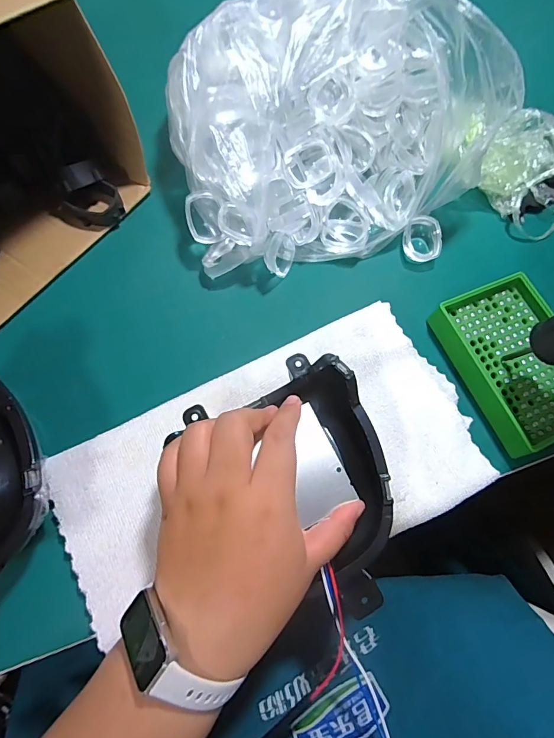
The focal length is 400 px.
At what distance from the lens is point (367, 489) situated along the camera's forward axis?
0.267m

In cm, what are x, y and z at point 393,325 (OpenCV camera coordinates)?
(10.0, -3.7, 33.6)

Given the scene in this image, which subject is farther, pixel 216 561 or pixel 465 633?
pixel 465 633

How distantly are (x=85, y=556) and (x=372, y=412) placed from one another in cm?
22.8

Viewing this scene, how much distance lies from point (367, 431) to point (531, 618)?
16.0cm

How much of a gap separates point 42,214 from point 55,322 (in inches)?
4.18

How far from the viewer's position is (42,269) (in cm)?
36.4

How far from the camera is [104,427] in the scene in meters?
0.321

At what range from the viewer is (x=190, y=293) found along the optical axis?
0.364 meters

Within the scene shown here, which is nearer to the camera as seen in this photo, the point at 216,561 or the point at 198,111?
the point at 216,561

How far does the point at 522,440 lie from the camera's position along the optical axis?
11.51 inches

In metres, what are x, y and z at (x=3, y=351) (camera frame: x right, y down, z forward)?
(-0.220, -0.014, 0.337)

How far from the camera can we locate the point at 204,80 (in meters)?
0.318

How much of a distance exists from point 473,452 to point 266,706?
0.741ft

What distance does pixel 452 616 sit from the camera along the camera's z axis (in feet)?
0.889

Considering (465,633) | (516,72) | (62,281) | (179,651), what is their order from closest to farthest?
(179,651) → (465,633) → (516,72) → (62,281)

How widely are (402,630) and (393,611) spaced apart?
0.017m

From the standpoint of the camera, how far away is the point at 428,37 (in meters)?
0.317

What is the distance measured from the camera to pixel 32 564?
11.44 inches

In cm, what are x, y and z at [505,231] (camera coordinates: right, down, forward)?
(23.5, -14.1, 39.8)

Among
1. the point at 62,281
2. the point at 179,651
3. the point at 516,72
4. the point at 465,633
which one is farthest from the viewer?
the point at 62,281

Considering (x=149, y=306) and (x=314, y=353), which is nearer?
(x=314, y=353)

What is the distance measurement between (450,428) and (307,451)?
122mm
